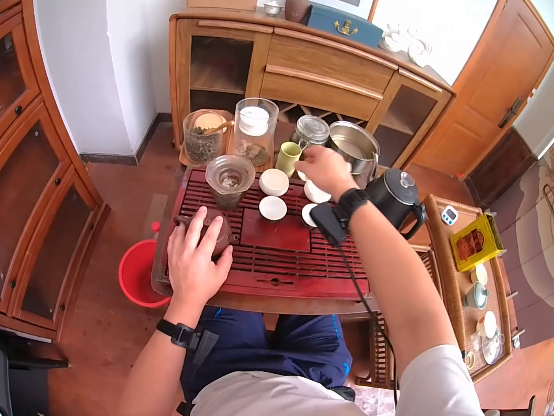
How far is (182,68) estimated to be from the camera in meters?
0.859

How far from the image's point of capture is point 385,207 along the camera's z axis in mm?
529

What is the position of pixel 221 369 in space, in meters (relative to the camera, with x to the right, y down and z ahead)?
(-0.116, 0.342, 0.421)

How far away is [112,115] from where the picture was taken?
980 millimetres

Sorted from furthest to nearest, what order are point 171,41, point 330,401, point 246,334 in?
1. point 171,41
2. point 246,334
3. point 330,401

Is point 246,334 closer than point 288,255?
No

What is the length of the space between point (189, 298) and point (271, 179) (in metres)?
0.289

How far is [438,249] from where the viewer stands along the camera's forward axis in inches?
25.60

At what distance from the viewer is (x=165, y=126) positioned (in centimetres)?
147.4

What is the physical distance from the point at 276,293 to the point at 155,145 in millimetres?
1327

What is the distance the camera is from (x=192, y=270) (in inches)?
13.61

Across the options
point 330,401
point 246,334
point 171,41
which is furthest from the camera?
point 171,41

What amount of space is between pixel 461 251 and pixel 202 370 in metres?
0.828

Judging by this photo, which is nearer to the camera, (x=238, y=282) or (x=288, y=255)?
(x=238, y=282)

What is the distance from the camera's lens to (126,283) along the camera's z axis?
634 millimetres

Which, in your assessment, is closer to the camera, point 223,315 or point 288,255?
point 288,255

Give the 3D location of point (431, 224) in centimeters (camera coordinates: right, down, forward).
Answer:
(52.8, 5.6, 71.0)

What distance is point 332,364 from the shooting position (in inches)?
17.68

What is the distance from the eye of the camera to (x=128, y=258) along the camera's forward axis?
2.125ft

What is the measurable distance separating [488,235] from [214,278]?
76.0 cm

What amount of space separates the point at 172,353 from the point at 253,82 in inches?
39.59

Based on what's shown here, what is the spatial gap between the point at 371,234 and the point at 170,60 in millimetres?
1025

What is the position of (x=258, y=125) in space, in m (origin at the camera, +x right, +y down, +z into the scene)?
(-0.048, -0.221, 0.628)
